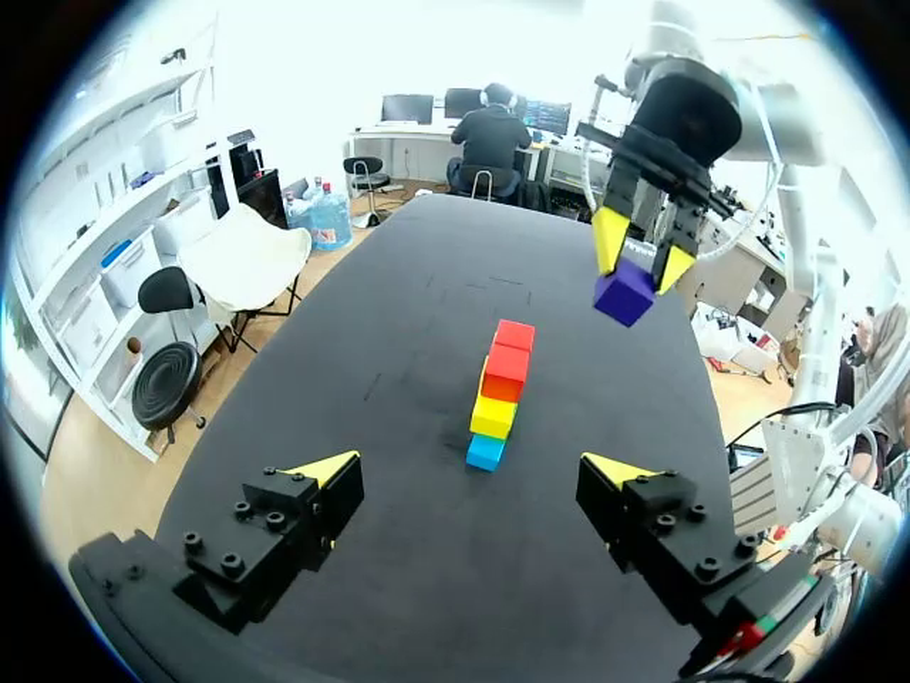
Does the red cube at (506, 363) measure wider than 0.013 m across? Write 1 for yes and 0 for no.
1

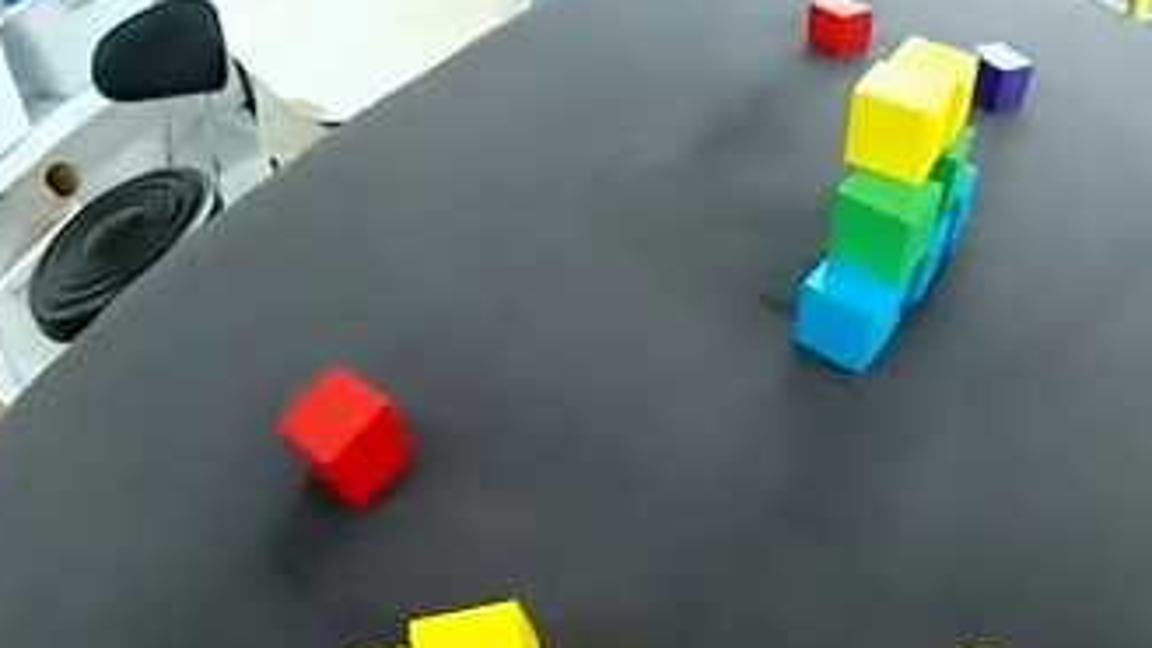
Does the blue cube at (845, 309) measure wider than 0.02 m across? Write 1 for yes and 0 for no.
1

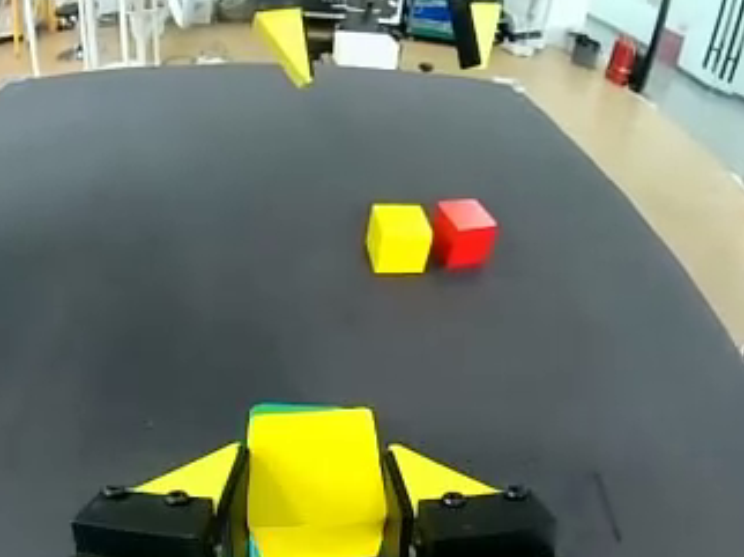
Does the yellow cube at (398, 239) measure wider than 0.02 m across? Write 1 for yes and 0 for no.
1

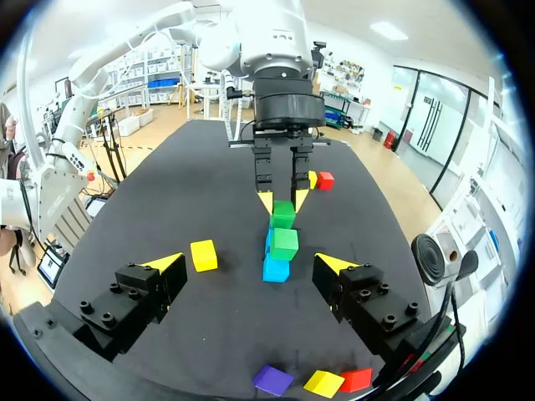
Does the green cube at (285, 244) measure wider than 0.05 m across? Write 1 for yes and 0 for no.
0

